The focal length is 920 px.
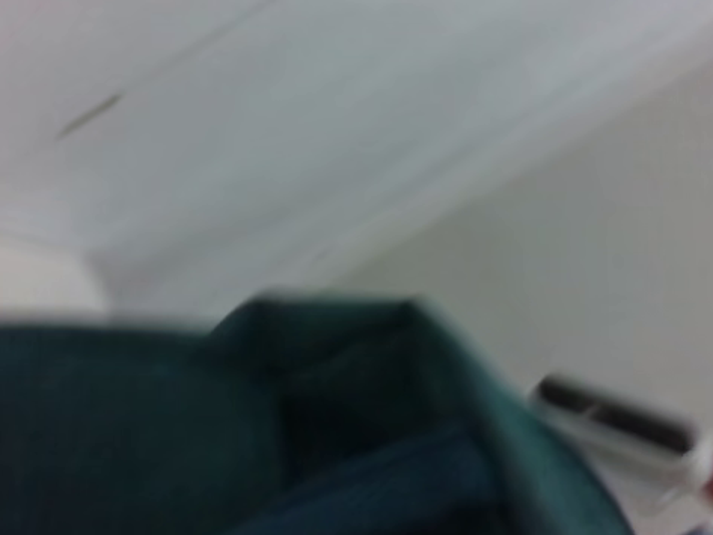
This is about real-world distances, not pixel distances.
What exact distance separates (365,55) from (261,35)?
14.2 cm

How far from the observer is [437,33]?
2.486ft

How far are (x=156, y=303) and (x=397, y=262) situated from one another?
0.701 m

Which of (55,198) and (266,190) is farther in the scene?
(266,190)

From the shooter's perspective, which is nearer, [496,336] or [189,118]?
[189,118]

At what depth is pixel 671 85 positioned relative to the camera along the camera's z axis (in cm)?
167.2

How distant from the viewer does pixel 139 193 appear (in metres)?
0.736

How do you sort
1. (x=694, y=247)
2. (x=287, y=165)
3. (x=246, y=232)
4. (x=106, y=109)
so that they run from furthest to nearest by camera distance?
(x=694, y=247) → (x=246, y=232) → (x=287, y=165) → (x=106, y=109)

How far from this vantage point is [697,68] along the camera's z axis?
166.6 cm

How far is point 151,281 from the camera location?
1.000m

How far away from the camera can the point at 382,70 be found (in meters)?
0.768

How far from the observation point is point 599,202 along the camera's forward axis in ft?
5.544

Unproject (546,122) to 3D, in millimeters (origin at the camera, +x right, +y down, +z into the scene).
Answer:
(278, -212, 1355)

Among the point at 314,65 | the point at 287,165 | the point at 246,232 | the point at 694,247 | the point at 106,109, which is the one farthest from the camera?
the point at 694,247

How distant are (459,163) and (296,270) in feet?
0.975

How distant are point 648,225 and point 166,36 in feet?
4.312

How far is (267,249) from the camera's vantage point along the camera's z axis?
3.761 feet

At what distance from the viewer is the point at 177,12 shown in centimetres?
51.6

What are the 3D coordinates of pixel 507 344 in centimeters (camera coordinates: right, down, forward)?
(27.9, 14.3, 170.8)

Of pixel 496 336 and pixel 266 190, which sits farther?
pixel 496 336

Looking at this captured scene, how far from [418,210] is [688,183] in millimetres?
533

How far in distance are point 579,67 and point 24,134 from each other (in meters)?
0.762

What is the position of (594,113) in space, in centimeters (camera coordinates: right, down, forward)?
(39.0, -25.3, 152.4)
